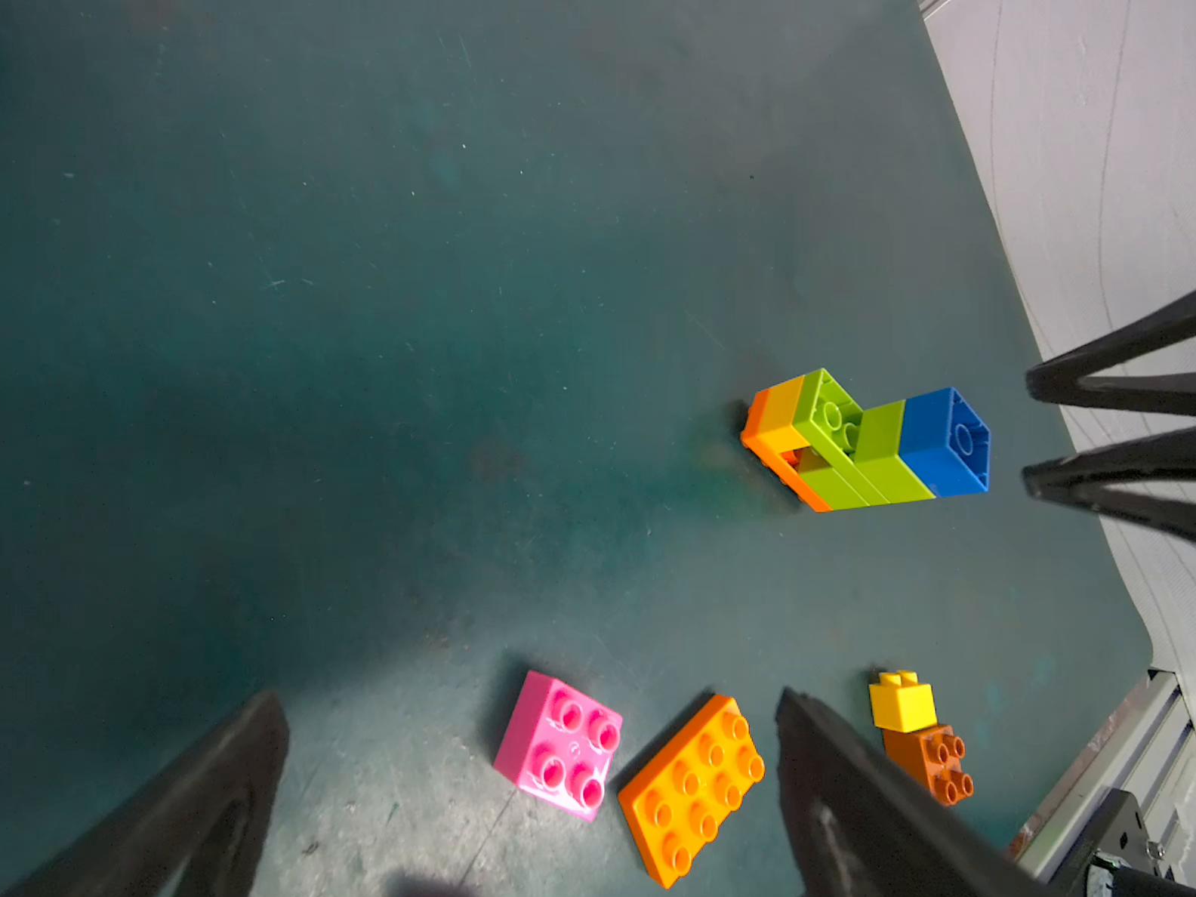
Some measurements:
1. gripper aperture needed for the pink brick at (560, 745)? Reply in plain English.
The pink brick at (560, 745): about 3.6 centimetres.
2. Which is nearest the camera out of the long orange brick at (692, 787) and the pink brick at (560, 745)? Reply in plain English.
The closer one is the pink brick.
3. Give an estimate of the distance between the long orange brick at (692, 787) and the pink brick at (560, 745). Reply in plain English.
Just about 6.6 centimetres.
